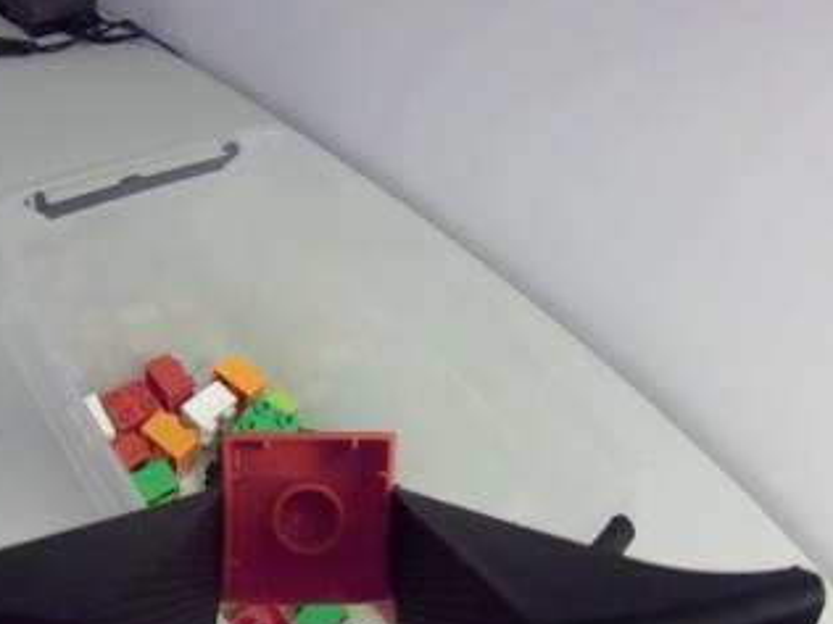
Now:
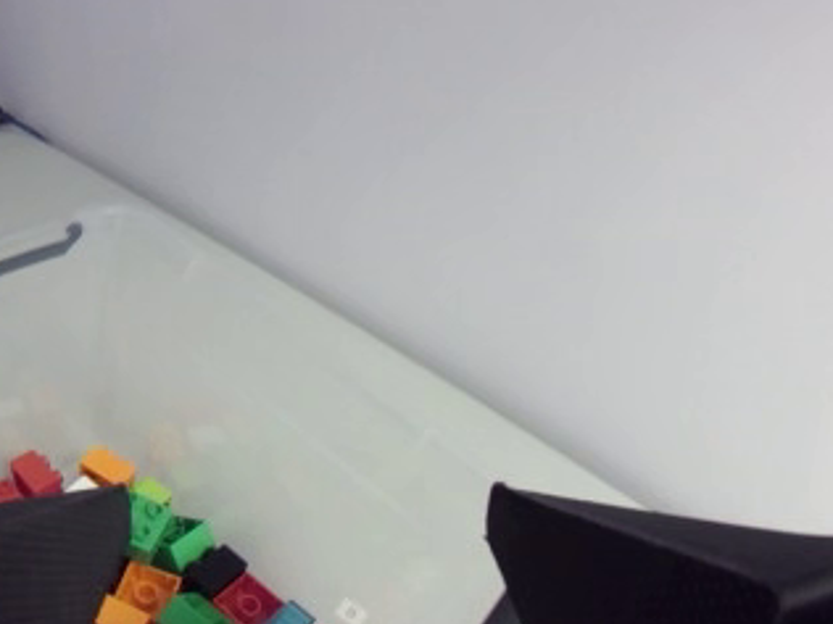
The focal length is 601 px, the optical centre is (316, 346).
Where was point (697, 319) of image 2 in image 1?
[804, 300]
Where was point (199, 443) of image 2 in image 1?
[333, 359]
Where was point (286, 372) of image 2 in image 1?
[427, 301]
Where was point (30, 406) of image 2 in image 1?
[170, 312]
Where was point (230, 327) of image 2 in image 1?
[377, 254]
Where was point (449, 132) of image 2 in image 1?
[587, 84]
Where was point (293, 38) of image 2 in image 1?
out of view
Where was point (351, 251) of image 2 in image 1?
[483, 188]
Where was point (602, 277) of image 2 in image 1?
[720, 244]
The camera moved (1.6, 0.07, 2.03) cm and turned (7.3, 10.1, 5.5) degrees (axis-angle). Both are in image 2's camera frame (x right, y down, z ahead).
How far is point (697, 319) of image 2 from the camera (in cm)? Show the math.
In image 1: (804, 300)
Lens distortion: too large to triangulate
Depth: about 42.3 cm
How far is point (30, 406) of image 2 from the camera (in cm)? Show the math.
In image 1: (170, 312)
Lens distortion: too large to triangulate
Depth: about 33.0 cm
